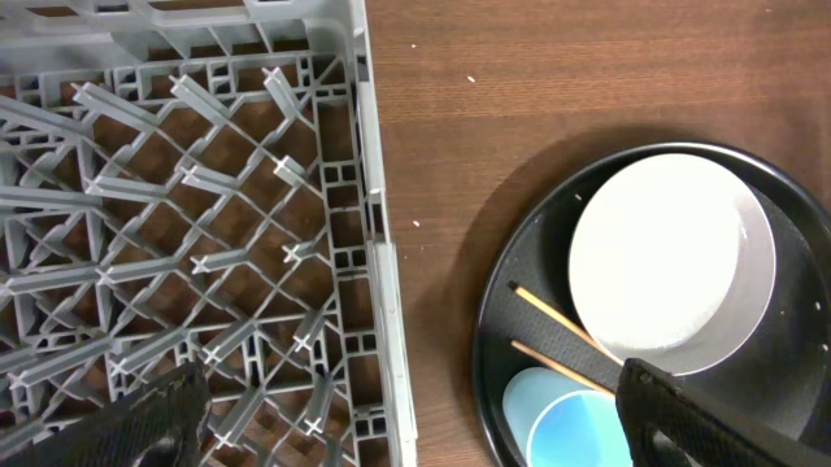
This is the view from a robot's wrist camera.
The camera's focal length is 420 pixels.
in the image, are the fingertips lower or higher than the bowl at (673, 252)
The fingertips are lower in the image.
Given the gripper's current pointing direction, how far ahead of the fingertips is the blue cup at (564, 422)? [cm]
Something like 15.6 cm.
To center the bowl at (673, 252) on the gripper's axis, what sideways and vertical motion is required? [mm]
Move the gripper 226 mm to the right and 105 mm down.
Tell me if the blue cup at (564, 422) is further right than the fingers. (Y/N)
Y
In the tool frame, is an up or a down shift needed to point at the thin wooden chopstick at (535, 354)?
The gripper should go down.
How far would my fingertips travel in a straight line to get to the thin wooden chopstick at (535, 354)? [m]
Close to 0.289 m.
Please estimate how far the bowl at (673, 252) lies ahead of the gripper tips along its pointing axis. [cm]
The bowl at (673, 252): 25.5 cm.
